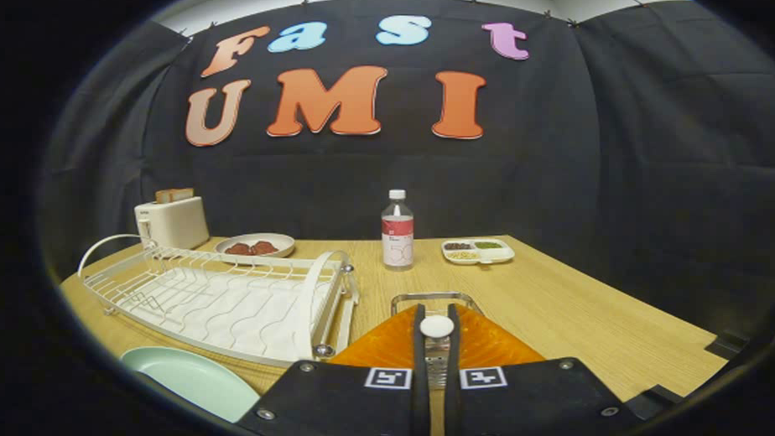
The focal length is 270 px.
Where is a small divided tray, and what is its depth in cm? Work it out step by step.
Pixel: (490, 251)
Edges: (441, 251), (512, 251)
Apparent size = 512 - 441 = 71 px
Real size ~ 16.4 cm
Depth = focal length * real size / apparent size = 270 * 16.4 / 71 = 62.4 cm
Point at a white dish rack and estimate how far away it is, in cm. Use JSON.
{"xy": [243, 305], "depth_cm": 31.6}
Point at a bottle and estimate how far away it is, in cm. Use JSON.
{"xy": [397, 217], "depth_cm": 50.4}
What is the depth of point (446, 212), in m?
0.797
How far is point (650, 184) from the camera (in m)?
0.621
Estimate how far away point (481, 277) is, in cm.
49.9
